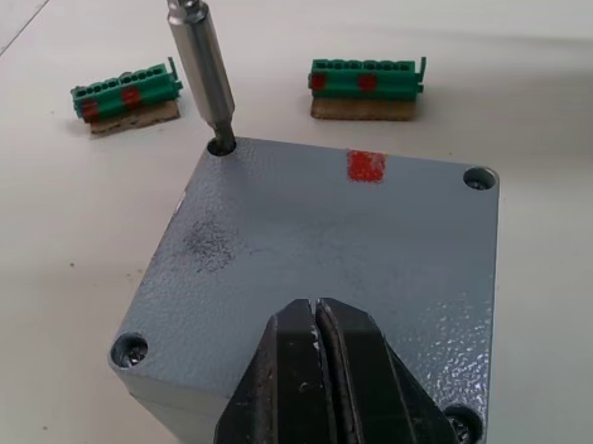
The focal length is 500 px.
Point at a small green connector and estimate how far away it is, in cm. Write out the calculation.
Location: (116, 96)
Endpoints: (75, 109), (177, 76)
Apparent size = sqrt((177 - 75)^2 + (109 - 76)^2) = 107 px
Real size ≈ 4.7 cm
Depth = focal length * real size / apparent size = 500 * 4.7 / 107 = 22.0 cm
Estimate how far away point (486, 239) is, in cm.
10.9
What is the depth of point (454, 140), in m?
0.204
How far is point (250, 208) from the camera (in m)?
0.118
